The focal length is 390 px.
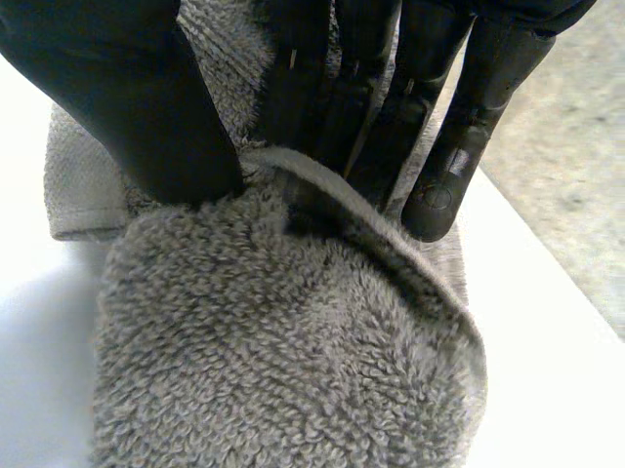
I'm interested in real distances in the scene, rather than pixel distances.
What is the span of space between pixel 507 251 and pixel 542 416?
22.2 centimetres

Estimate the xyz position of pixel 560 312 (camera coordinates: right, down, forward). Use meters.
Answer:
(0.281, 0.092, 0.427)

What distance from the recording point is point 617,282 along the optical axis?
55.1 cm

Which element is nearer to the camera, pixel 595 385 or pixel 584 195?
pixel 595 385

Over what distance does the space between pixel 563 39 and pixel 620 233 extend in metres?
0.296

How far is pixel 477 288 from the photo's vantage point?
0.315m

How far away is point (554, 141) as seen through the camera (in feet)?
1.913

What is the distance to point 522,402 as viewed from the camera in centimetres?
25.2

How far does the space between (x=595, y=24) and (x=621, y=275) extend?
1.179 feet

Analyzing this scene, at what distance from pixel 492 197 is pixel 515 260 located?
6.30 inches

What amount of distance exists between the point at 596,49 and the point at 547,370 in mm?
491

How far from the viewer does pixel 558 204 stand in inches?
23.14

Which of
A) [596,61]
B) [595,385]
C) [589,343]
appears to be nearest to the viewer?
[595,385]

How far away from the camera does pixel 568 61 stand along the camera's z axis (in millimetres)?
563

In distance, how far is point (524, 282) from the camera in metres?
0.408

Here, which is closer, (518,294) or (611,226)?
(518,294)

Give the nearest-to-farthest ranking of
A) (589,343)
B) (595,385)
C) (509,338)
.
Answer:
1. (509,338)
2. (595,385)
3. (589,343)

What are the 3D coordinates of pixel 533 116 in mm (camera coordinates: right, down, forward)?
(352, -180, 598)

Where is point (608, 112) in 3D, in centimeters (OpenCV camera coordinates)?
(42.4, -16.8, 53.9)

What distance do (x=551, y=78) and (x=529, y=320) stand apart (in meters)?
0.423

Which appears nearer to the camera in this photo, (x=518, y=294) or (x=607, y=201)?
(x=518, y=294)

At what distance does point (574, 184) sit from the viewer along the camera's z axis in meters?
0.572

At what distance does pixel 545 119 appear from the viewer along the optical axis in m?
0.588
